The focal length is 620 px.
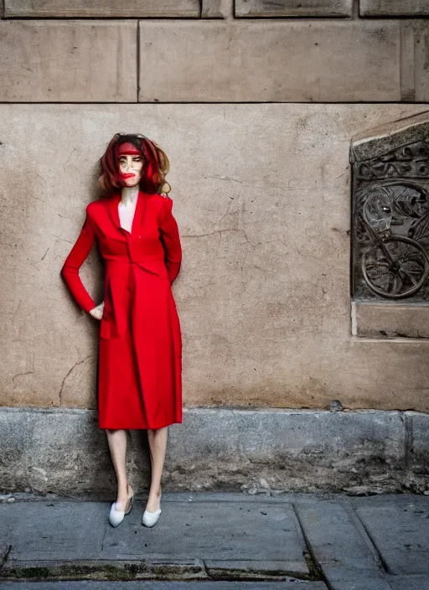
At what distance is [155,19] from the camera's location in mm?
3980

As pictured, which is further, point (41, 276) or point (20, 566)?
point (41, 276)

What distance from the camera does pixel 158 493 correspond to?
148 inches

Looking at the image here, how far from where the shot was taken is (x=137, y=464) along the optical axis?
4074mm

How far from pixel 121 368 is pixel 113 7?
7.51 feet

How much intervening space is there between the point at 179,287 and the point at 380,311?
133 centimetres

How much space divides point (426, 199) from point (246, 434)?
1.95 metres

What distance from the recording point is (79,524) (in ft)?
12.0

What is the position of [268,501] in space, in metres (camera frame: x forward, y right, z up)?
(3.96, 0.34, -1.32)

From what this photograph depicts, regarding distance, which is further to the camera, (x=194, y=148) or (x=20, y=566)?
(x=194, y=148)

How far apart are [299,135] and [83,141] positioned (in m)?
1.40

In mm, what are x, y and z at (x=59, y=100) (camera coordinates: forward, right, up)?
(4008, -1001, 1255)

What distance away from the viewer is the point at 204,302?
409 cm

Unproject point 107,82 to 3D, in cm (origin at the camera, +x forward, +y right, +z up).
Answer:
(400, -69, 137)

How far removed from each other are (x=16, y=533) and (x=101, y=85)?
276 centimetres

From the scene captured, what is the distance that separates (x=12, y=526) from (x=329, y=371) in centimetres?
216

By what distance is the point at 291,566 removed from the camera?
10.4 ft

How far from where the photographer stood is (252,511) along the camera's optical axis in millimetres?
3807

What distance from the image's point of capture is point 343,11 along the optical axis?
3.97m

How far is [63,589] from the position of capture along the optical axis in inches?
118
